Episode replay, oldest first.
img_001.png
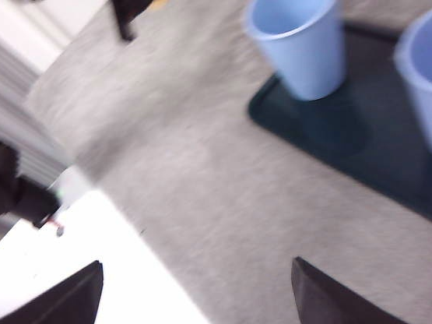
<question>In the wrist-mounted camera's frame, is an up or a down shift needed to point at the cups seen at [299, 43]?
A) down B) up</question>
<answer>B</answer>
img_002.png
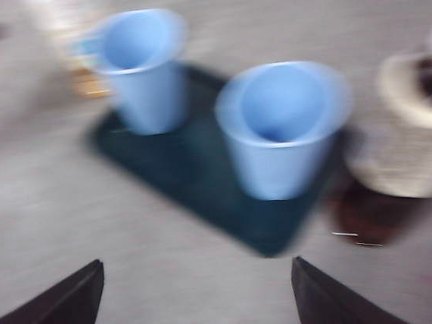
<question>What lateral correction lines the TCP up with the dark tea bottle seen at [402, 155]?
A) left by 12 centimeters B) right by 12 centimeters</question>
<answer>B</answer>
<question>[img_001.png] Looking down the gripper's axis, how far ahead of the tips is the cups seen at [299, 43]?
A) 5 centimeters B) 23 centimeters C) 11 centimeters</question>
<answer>B</answer>
